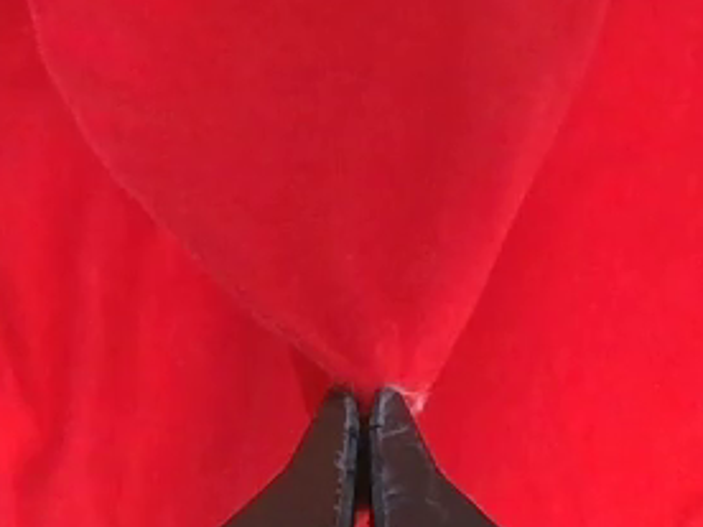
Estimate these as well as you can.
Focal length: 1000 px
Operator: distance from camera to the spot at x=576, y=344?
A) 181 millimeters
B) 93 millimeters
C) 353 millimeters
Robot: C
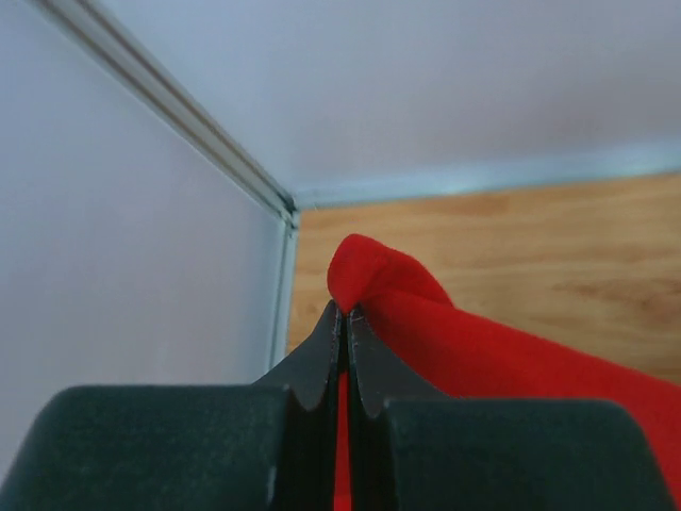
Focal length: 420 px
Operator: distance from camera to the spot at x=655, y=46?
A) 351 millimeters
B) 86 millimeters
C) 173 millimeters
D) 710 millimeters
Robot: A
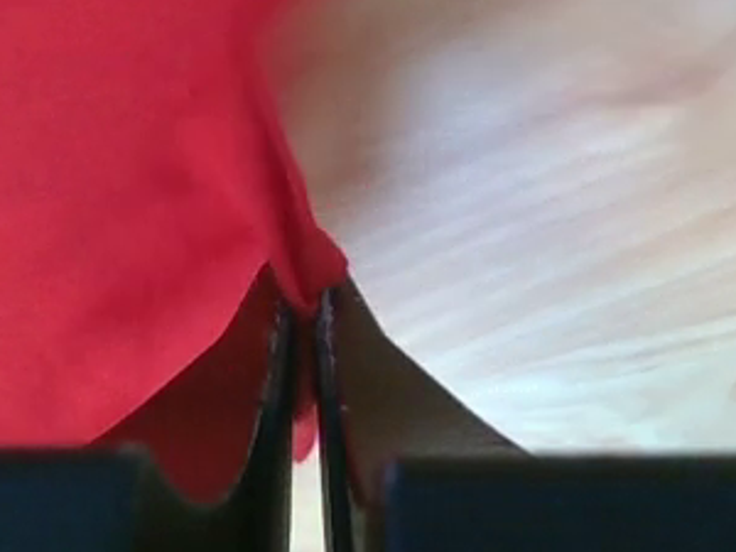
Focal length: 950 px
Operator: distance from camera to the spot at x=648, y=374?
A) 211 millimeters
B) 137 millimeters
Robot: A
